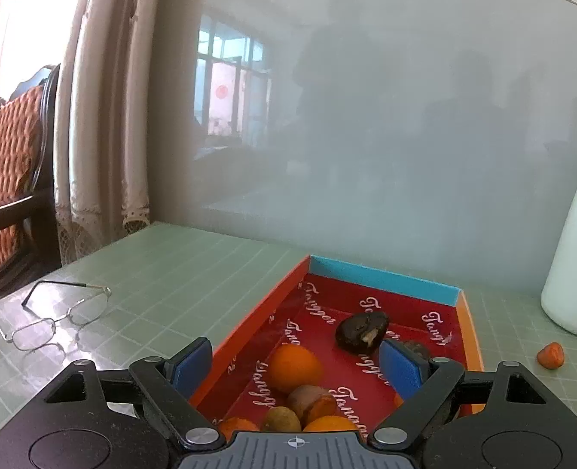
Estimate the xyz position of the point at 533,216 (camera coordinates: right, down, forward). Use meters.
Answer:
(0.378, -0.038, 0.393)

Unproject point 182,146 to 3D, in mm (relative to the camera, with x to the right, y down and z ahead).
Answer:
(-206, -176, 593)

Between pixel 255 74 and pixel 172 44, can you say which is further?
pixel 172 44

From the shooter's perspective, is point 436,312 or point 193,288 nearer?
point 436,312

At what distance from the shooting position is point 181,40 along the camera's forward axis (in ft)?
1.767

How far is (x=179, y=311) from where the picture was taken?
315 millimetres

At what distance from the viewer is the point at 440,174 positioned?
0.440 m

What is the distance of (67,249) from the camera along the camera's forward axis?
548 mm

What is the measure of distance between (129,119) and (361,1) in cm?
45.8

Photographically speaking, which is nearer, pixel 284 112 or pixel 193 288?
pixel 193 288

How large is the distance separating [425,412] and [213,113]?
0.582 meters

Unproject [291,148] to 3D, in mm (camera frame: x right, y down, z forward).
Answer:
(5, -141, 517)

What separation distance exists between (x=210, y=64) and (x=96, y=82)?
222 millimetres

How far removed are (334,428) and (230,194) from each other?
1.575 feet

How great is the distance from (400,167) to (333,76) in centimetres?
17.8

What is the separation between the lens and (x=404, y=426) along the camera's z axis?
0.194 ft

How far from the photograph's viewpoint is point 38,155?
0.566 m

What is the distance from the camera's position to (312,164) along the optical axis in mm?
512

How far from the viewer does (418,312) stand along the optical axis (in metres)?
0.307

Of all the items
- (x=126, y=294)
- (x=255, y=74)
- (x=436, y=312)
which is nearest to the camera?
(x=436, y=312)

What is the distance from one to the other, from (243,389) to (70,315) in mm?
211

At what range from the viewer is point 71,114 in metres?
0.473

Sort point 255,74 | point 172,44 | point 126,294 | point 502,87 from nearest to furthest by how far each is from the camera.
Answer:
point 126,294, point 502,87, point 255,74, point 172,44
